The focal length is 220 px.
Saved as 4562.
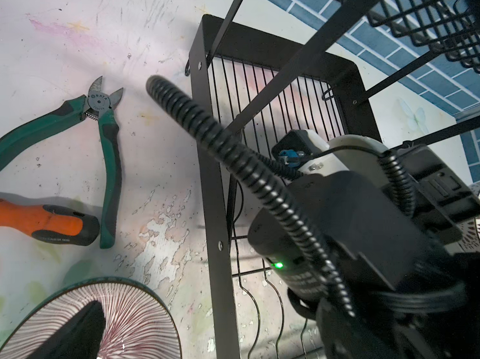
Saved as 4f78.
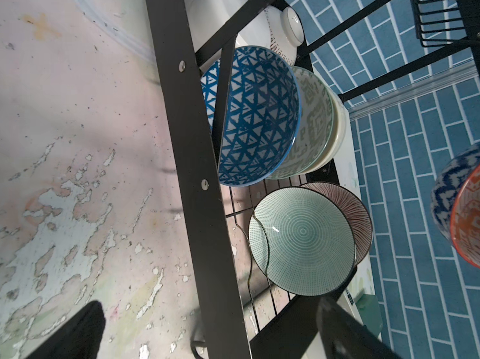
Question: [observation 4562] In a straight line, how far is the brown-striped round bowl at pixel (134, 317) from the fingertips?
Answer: around 125 mm

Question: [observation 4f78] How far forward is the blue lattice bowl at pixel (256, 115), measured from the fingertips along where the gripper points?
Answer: around 163 mm

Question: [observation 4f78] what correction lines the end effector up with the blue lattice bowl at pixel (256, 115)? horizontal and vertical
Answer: right by 51 mm, up by 46 mm

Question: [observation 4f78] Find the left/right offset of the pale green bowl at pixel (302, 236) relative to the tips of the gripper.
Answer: right by 120 mm

